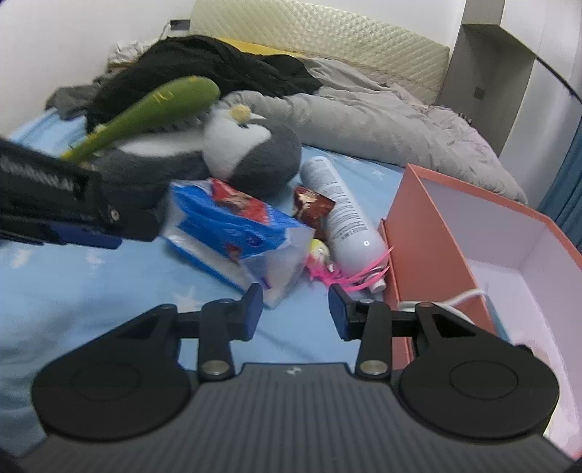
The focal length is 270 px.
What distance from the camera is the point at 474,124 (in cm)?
163.0

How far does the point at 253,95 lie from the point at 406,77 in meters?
1.493

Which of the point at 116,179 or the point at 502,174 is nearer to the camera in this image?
the point at 116,179

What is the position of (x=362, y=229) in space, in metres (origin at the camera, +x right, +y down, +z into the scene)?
(0.072, 0.004, 0.286)

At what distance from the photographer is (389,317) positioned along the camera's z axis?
8.2 cm

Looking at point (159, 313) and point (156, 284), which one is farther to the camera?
point (156, 284)

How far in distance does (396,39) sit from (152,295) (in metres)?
1.912

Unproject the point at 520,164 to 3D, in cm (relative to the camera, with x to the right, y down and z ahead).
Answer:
(158.2, -43.1, 137.4)

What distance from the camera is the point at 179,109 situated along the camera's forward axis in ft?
0.910

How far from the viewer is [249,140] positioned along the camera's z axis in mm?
315

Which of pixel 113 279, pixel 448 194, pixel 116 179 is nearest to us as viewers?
pixel 113 279

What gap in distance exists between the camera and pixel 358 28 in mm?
1376

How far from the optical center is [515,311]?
28.1 centimetres

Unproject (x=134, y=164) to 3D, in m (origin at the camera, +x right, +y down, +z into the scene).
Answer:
(-0.183, -0.070, 0.262)

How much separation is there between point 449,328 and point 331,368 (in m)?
0.045

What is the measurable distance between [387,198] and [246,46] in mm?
1521

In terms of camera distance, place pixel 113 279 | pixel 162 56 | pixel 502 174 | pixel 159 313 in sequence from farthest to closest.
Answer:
pixel 502 174 → pixel 162 56 → pixel 113 279 → pixel 159 313

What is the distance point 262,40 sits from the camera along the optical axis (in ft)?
4.792

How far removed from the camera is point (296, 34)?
4.707 feet

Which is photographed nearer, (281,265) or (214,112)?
(281,265)

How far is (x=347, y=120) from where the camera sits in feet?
1.737

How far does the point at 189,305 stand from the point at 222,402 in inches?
7.87

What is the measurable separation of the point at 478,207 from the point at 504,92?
1.778 m
